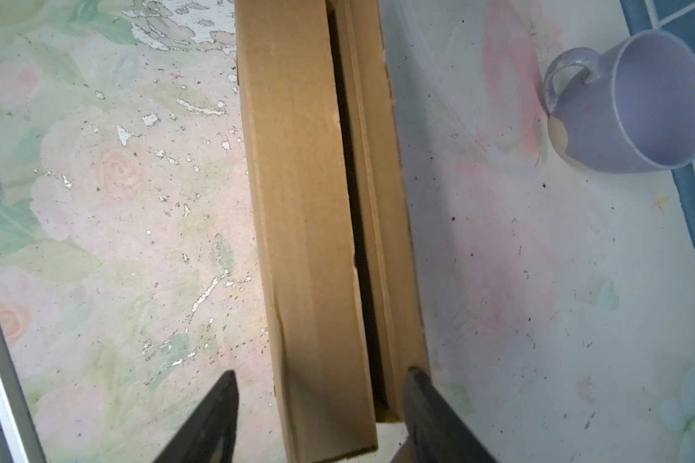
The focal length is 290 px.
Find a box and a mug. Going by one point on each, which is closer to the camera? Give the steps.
Box: at (325, 173), depth ≈ 12.2 cm
Mug: at (630, 113), depth ≈ 31.0 cm
Compare the depths: 12.2 < 31.0
Answer: box
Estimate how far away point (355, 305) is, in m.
0.12
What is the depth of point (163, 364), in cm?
23.6
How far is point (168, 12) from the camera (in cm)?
25.1
